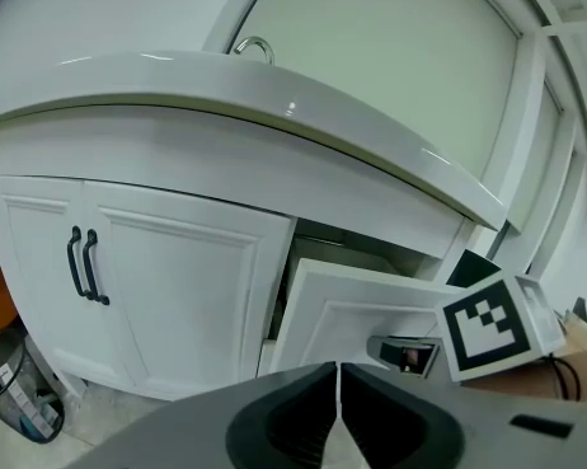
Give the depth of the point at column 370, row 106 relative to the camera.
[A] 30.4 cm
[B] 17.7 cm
[B] 17.7 cm

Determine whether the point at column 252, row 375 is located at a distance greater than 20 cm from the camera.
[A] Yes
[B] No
[A] Yes

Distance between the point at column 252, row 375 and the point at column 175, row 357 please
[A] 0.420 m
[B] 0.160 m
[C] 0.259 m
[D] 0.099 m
[B] 0.160 m

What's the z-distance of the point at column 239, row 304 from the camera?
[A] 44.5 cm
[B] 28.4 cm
[B] 28.4 cm

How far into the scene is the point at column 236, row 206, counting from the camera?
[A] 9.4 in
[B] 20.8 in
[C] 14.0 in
[A] 9.4 in

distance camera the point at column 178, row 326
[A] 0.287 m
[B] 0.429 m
[A] 0.287 m

